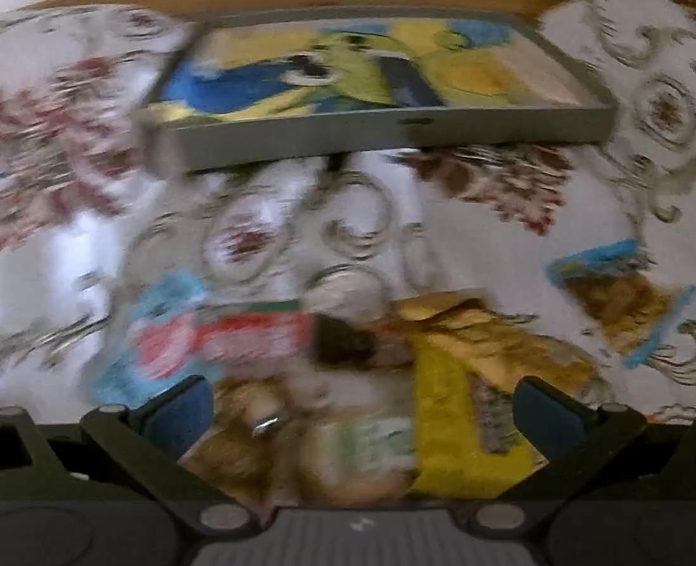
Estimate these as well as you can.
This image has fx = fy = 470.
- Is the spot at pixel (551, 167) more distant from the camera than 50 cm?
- No
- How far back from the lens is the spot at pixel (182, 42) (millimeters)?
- 402 mm
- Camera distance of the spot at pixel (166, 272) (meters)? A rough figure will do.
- 0.28 m
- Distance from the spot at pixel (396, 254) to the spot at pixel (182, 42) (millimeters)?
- 321 mm
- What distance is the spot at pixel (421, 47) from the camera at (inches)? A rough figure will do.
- 18 in
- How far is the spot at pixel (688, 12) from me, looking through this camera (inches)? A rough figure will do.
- 13 in
